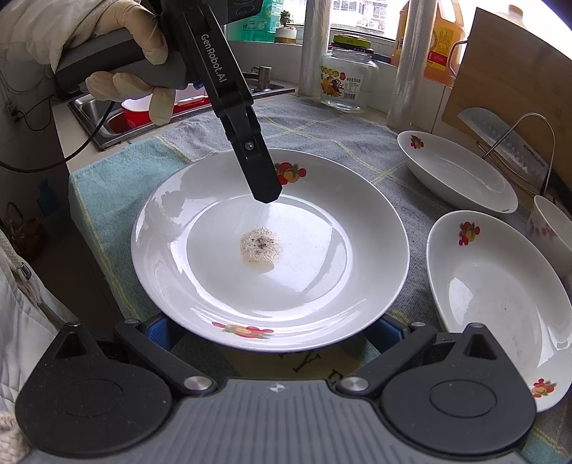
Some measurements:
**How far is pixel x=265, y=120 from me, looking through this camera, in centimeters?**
about 37.6 centimeters

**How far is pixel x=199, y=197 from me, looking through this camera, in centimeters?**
about 19.2 centimeters

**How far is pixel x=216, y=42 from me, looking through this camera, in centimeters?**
about 10.4 centimeters

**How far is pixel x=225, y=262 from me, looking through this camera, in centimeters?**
about 16.3 centimeters

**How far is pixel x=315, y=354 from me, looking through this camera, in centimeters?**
about 14.3 centimeters

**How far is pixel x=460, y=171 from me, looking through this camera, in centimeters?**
about 30.9 centimeters

